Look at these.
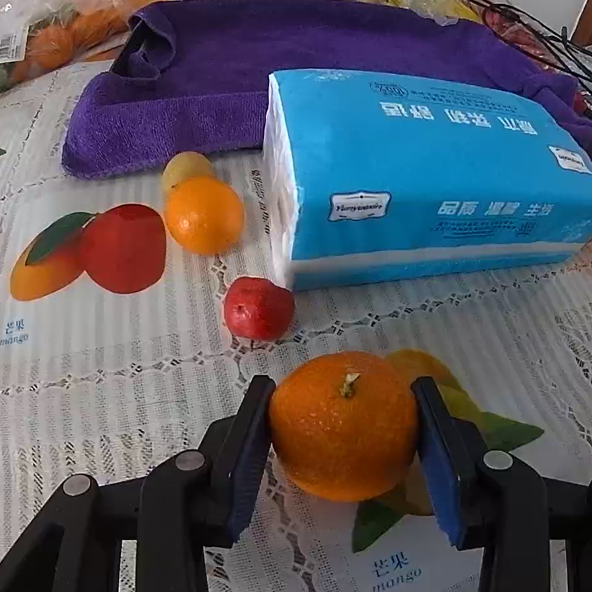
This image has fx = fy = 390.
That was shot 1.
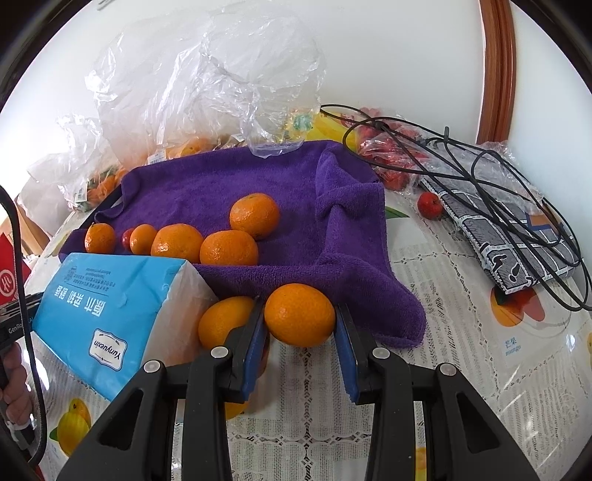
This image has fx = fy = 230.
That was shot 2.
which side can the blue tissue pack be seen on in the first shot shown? Right.
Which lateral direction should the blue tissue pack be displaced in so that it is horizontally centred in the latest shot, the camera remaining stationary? Right.
